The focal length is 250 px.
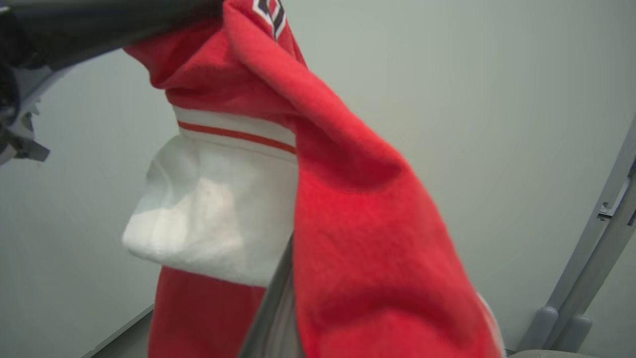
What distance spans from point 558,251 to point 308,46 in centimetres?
69.7

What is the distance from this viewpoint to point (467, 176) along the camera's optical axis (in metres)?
0.52

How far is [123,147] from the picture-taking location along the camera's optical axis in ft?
1.65

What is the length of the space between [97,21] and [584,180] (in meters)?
0.70

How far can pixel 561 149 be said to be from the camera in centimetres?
44.6

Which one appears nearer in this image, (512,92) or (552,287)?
(512,92)

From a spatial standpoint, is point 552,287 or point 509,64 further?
point 552,287

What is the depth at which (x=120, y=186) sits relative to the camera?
512mm

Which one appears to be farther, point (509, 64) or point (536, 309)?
point (536, 309)

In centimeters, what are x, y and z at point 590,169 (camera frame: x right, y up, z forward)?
(51.9, 1.7, 43.6)

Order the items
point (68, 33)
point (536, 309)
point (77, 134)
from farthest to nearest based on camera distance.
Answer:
point (536, 309), point (77, 134), point (68, 33)

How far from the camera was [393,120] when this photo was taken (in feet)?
1.77

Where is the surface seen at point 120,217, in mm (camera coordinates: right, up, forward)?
(-435, -85, 525)

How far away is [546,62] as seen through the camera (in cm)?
41.8

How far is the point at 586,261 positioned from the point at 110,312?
104.9 centimetres

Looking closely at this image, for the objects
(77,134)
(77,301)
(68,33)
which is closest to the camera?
(68,33)

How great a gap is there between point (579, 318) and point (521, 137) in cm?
42.4

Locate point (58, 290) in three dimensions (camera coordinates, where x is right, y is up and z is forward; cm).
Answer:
(-49.5, -21.4, 43.6)

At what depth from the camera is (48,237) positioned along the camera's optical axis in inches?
16.14

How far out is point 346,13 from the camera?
50.2 centimetres

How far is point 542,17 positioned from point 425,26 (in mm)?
196

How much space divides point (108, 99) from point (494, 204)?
2.678 ft

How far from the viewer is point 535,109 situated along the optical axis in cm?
44.4
